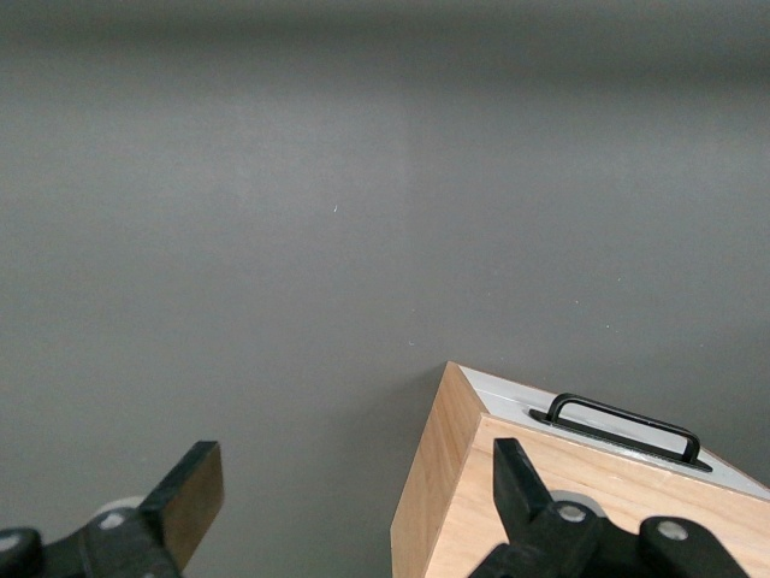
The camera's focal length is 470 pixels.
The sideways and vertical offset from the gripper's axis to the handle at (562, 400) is 18.6 centimetres right and 7.2 centimetres down.
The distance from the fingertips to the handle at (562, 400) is 36.3 centimetres.
